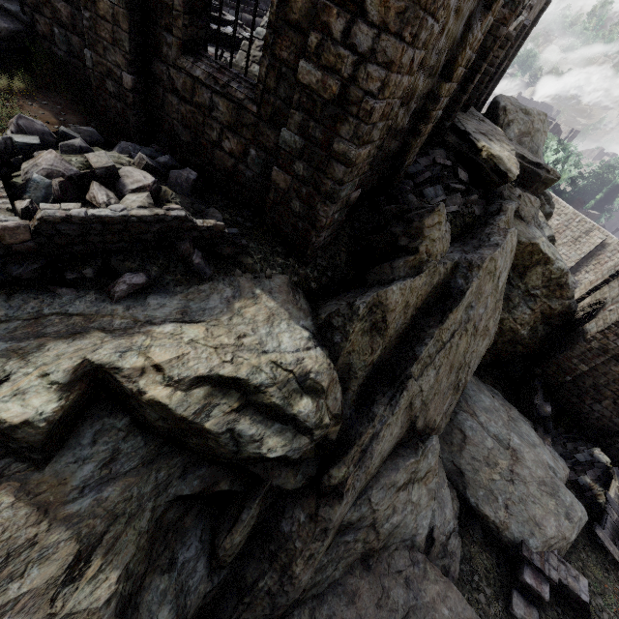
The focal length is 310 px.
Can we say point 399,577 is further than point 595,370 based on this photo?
No

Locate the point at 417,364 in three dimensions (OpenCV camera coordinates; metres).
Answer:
(2.63, 1.33, 7.55)

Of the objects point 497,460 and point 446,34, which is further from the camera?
point 497,460

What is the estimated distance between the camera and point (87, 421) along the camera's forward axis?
13.2 ft

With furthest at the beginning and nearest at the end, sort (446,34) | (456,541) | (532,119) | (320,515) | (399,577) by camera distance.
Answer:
(532,119), (456,541), (399,577), (446,34), (320,515)

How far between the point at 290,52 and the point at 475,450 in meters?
13.5

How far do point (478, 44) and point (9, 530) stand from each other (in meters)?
12.3

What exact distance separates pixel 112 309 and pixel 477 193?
1412 cm

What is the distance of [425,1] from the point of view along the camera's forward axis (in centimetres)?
376

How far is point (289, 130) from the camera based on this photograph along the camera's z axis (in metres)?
5.21

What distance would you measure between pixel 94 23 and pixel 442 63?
726 cm

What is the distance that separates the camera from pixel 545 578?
9836mm

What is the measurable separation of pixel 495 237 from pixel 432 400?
6137 mm

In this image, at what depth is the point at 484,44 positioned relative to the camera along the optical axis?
420 inches

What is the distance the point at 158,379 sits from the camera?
411 cm

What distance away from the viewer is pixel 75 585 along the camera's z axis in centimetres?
338

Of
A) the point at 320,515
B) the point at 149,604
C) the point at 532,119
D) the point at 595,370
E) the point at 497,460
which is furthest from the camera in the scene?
the point at 532,119

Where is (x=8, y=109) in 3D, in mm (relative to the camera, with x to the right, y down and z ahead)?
(-6057, -4016, 6223)

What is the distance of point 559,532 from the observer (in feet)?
34.4

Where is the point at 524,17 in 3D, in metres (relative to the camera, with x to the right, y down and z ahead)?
(9.29, -12.59, 13.37)

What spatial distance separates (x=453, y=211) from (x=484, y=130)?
253 inches

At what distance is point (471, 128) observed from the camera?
14352 millimetres

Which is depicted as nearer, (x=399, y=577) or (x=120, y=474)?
(x=120, y=474)
